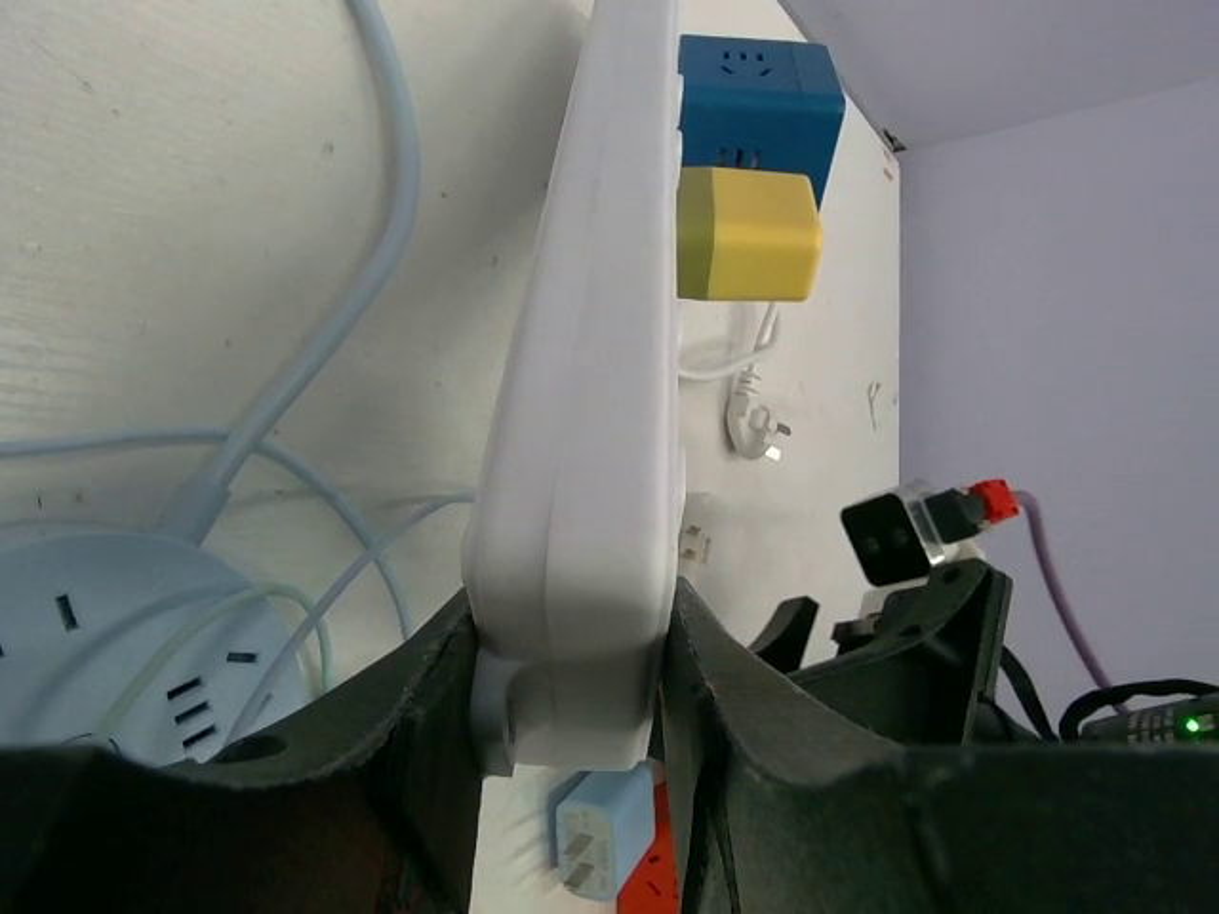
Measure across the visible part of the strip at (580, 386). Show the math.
Physical size ≈ 2.9 cm
Endpoints: (503, 380), (677, 395)
Size in the image = √((677 − 503)² + (395 − 380)²) = 175 px
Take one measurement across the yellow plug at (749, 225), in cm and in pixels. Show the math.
Physical size ≈ 4.0 cm
Endpoints: (749, 170), (749, 299)
Size in the image = 299 − 170 = 129 px
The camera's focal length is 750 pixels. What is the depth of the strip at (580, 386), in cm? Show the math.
Depth = focal length × physical size ÷ size in the image = 750 × 2.9 ÷ 175 = 12.4 cm
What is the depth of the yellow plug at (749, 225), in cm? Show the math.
Depth = focal length × physical size ÷ size in the image = 750 × 4.0 ÷ 129 = 23.3 cm
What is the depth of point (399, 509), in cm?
25.2
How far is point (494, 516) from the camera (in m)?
0.11
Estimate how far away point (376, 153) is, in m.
0.24
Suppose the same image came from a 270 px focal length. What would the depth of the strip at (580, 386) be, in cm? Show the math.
Depth = focal length × physical size ÷ size in the image = 270 × 2.9 ÷ 175 = 4.5 cm
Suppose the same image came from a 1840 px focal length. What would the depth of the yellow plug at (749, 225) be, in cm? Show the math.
Depth = focal length × physical size ÷ size in the image = 1840 × 4.0 ÷ 129 = 57.1 cm
